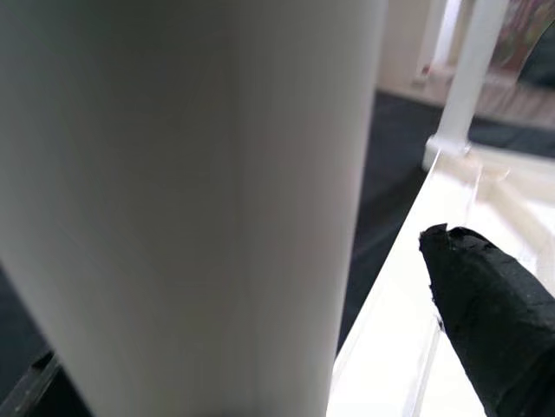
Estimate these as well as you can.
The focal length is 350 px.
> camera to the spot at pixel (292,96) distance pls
48 millimeters
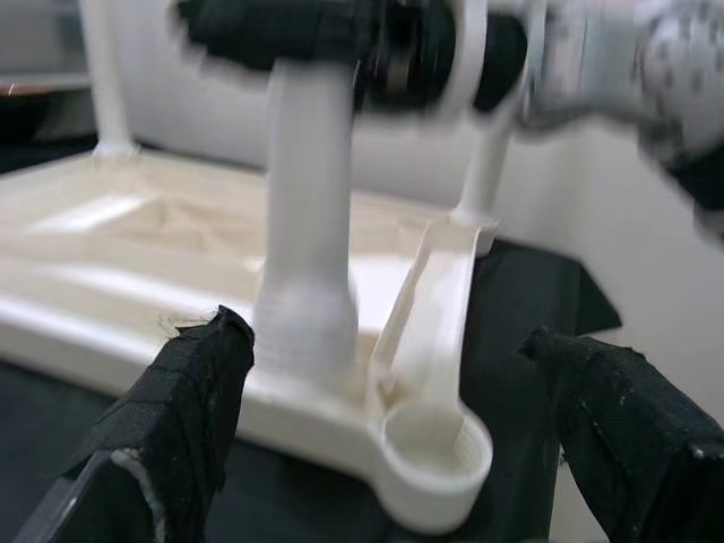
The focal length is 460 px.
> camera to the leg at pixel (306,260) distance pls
210 millimeters
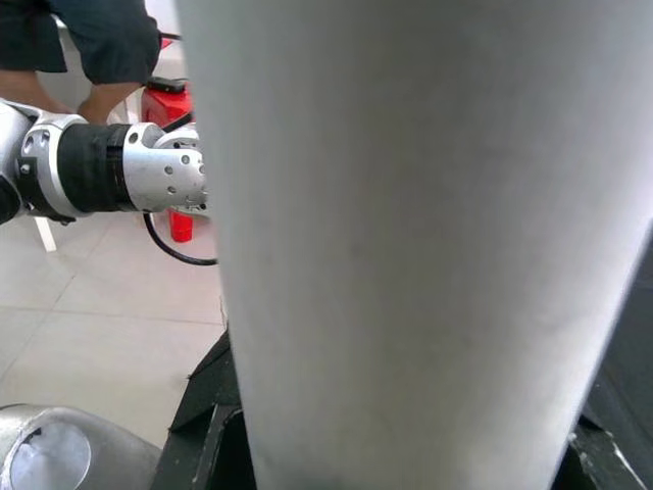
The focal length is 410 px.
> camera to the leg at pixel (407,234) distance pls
42 millimeters
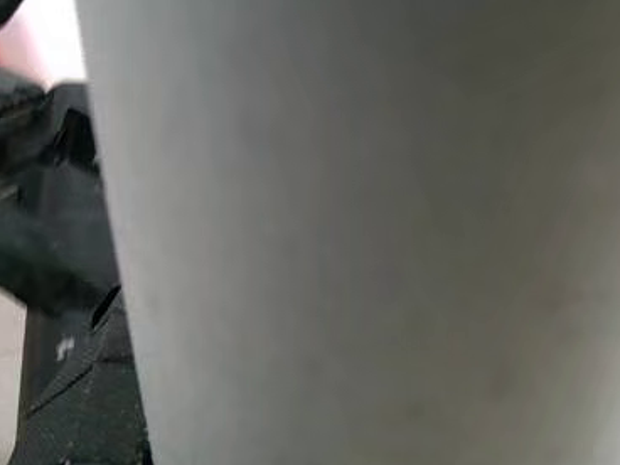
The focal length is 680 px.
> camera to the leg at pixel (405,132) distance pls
41 millimeters
